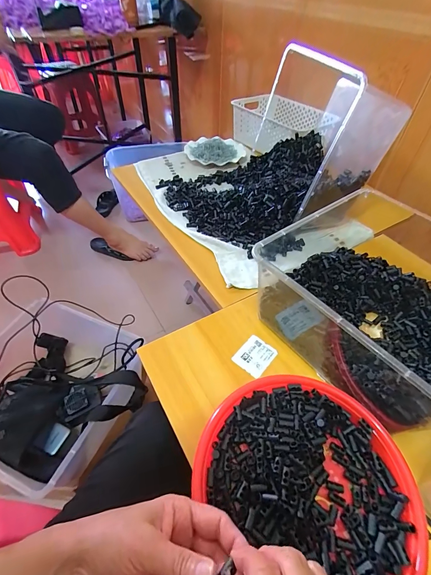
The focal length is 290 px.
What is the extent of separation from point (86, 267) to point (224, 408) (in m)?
1.115

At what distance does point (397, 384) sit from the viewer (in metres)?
0.373

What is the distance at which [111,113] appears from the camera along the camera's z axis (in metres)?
2.252

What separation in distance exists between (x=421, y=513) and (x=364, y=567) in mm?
82

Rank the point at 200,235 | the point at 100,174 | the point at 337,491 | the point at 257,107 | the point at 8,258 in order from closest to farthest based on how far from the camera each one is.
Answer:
the point at 337,491 → the point at 200,235 → the point at 257,107 → the point at 8,258 → the point at 100,174

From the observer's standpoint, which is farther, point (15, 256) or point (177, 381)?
point (15, 256)

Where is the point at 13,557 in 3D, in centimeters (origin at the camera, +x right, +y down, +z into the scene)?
(-16.2, 21.7, 23.5)

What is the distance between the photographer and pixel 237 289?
536mm

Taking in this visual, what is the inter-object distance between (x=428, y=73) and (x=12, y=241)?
146.7cm

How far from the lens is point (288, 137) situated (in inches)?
29.47

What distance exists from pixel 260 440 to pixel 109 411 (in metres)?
0.300

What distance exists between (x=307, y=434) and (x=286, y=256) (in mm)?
345

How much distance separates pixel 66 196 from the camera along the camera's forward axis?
3.379ft

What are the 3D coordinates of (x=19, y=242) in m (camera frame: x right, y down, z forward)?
(-0.825, -0.191, 1.214)

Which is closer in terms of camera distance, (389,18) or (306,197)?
(306,197)

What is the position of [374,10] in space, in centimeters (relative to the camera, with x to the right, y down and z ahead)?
(44.7, -77.7, 79.6)

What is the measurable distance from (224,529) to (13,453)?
497mm

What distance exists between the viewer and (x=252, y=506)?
0.312 metres

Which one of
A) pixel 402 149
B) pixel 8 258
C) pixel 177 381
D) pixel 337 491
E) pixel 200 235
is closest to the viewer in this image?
pixel 337 491

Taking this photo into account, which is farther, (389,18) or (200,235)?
(389,18)

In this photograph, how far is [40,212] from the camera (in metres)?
1.409

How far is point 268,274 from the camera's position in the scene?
1.800 ft

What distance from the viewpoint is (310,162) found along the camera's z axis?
71.0 cm
